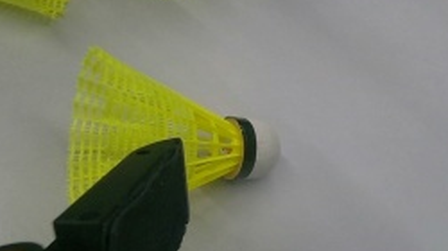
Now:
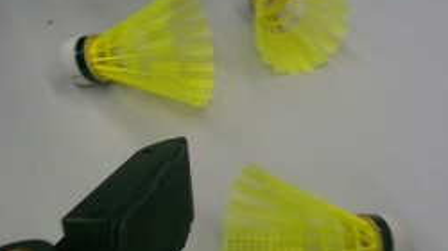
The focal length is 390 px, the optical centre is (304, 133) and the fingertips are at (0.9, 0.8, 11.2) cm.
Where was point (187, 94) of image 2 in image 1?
[33, 4]
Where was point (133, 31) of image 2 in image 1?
out of view
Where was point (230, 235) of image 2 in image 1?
[76, 145]
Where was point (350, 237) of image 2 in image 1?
[211, 145]
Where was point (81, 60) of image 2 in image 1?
out of view
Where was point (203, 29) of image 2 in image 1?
out of view
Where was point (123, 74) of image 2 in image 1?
out of view
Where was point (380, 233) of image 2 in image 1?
[242, 133]
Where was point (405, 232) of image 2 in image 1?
[271, 134]
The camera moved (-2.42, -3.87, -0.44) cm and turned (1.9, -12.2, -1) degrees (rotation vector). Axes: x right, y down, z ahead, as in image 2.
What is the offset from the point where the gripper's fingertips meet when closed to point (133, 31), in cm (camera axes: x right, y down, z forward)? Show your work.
Same point in image 1: out of view, so can't triangulate
Estimated depth ≈ 19.7 cm
Right of the camera = (x − centre x) × depth / focal length = (133 − 304) × 19.7 / 390 = -8.6 cm
Down from the camera = (y − centre y) × depth / focal length = (31 − 133) × 19.7 / 390 = -5.2 cm
From the fingertips = (right, down, depth) − fingertips = (-8.6, -5.2, 19.7) − (0.9, 0.8, 11.2) = (-9.5, -6.0, 8.5) cm
Would the fingertips close on that exact spot? no
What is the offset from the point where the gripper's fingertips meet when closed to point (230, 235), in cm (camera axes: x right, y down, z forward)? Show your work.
Same point in image 1: (76, 145)
Lens distortion: small
With the camera's turn undone = (76, 145) rotated by (-1.9, 12.2, 1) degrees = (176, 153)
Disparity in y = 153 − 235 = -82 px
Pixels from centre = 153 − 133 = 20 px
Depth = (focal length × move down − pixels from centre × move ahead) / disparity = (390 × (-3.87) − 20 × (-0.44)) / (-82) = (-1509.3 − (-8.8)) / (-82) = -1500.5 / (-82) = 18.3 cm
Right of the camera = (x − centre x) × depth / focal length = (230 − 304) × 18.3 / 390 = -3.5 cm
Down from the camera = (y − centre y) × depth / focal length = (235 − 133) × 18.3 / 390 = 4.8 cm
From the fingertips = (right, down, depth) − fingertips = (-3.5, 4.8, 18.3) − (0.9, 0.8, 11.2) = (-4.4, 4.0, 7.1) cm
Would the fingertips close on that exact spot? no
